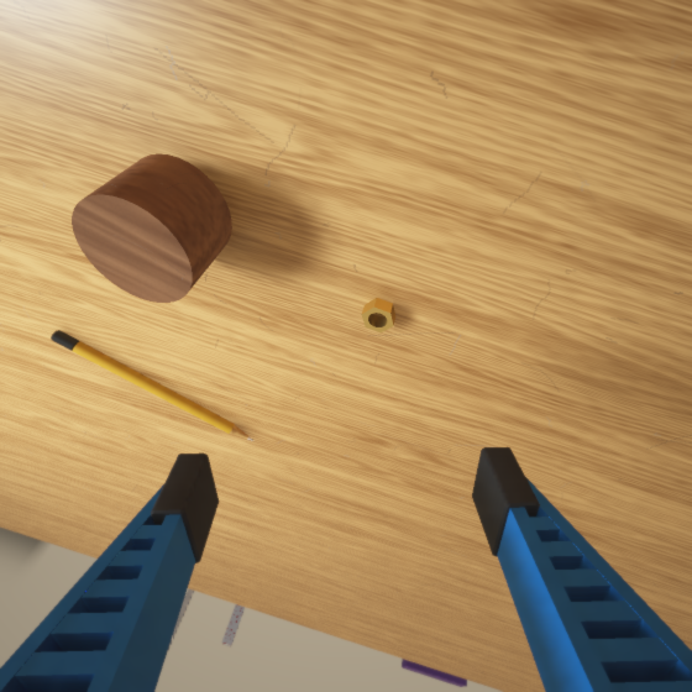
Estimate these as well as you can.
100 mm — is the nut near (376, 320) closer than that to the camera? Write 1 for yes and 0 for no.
0
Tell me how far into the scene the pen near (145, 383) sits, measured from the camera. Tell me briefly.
I'd estimate 262 mm.
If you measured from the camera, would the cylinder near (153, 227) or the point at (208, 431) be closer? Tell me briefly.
Going with the cylinder near (153, 227).
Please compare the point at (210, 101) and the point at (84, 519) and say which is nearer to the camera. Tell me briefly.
It looks like the point at (210, 101) is nearer.
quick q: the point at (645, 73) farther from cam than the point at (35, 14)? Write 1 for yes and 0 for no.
0
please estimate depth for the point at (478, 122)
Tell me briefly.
I'd say 118 mm.
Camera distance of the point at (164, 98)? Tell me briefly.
134 mm, roughly.
